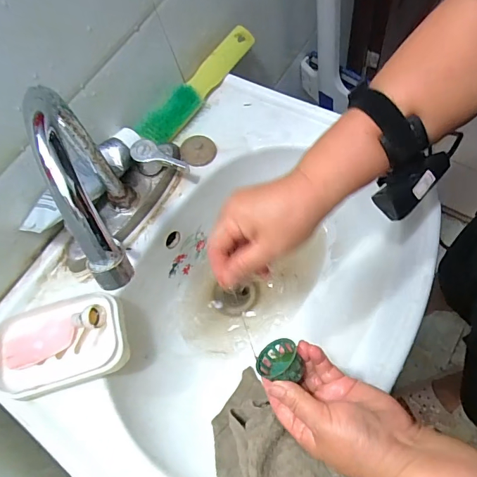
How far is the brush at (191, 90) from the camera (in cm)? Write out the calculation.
Opposite edges: (252, 34), (147, 139)
True size parallel to the image plane ≈ 19.1 cm
Size in the image = √((252 − 147)² + (139 − 34)²) = 148 px
Focal length ≈ 410 px
Depth = focal length × true size ÷ size in the image = 410 × 19.1 ÷ 148 = 52.9 cm
